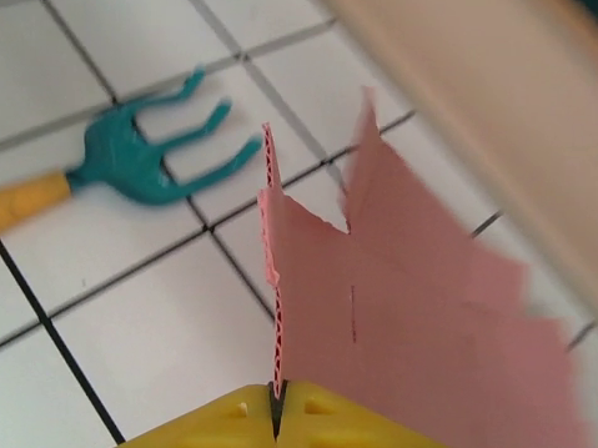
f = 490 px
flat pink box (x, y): (403,288)
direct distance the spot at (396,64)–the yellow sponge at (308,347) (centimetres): can't see any yellow sponge
